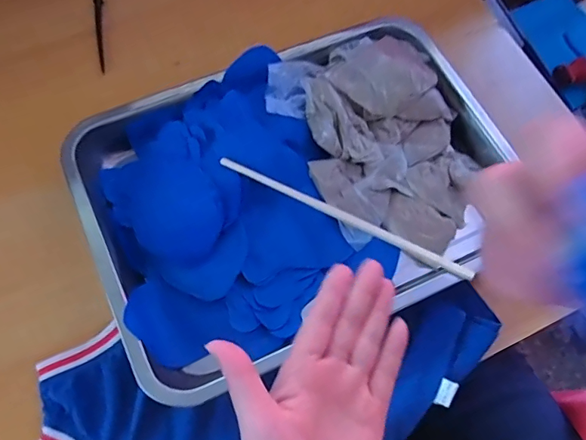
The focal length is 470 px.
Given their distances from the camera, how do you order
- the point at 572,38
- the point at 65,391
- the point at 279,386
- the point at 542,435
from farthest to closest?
the point at 572,38 → the point at 542,435 → the point at 65,391 → the point at 279,386

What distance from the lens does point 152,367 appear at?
1.071ft

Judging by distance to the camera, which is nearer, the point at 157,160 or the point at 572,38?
the point at 157,160

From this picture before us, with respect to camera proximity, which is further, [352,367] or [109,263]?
[109,263]

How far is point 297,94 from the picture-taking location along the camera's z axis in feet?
1.491

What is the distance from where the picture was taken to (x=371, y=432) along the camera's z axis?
10.33 inches

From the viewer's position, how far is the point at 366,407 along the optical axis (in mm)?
266

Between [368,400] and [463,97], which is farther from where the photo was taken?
[463,97]

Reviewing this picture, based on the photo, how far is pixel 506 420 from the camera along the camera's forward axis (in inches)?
15.94

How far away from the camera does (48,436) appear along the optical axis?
1.113 feet

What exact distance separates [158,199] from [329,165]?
152 millimetres

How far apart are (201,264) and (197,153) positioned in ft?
0.354

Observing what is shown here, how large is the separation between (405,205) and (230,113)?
0.178 metres

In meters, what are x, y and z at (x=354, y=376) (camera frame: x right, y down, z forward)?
(0.037, 0.094, 0.271)

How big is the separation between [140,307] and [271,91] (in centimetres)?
22.7

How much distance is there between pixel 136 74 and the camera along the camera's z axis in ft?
2.403

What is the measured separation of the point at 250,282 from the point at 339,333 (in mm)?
114

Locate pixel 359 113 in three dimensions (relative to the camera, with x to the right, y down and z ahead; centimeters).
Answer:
(5.9, -9.4, 42.3)

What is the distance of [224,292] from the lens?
0.364m

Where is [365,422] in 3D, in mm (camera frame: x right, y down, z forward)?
(43, 120, 263)

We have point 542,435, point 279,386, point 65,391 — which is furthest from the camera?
point 542,435

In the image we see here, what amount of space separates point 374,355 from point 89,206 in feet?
0.848

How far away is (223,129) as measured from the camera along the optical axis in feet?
1.411
